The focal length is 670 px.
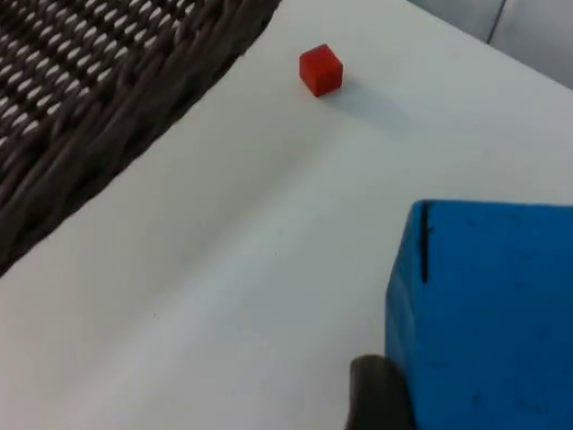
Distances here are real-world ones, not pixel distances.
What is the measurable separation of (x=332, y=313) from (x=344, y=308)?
0.40 inches

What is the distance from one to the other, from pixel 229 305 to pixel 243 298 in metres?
0.012

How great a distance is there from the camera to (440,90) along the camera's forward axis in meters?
0.612

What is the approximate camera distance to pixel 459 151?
1.893 ft

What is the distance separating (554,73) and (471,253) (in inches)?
24.06

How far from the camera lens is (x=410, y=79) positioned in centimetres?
61.7

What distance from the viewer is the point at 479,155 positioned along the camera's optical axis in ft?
1.886

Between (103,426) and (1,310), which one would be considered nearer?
(103,426)

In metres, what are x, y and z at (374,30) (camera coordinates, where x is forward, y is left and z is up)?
(0.648, -0.084, 0.179)

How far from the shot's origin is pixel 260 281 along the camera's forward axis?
509 millimetres

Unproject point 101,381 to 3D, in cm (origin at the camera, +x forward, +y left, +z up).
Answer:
(46.6, 12.9, -11.6)

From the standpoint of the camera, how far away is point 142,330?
19.13 inches

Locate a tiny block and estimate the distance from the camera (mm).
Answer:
(320, 70), 581 mm

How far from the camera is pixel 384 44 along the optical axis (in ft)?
2.096

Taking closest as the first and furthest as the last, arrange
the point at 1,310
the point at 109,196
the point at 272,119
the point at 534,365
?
the point at 534,365 < the point at 1,310 < the point at 109,196 < the point at 272,119

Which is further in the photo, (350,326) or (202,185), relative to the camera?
(202,185)

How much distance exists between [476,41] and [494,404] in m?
0.605

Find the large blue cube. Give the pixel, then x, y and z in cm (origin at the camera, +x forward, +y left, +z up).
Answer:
[517, 323], at (9.8, -3.4, -1.6)

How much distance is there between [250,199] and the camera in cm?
54.6
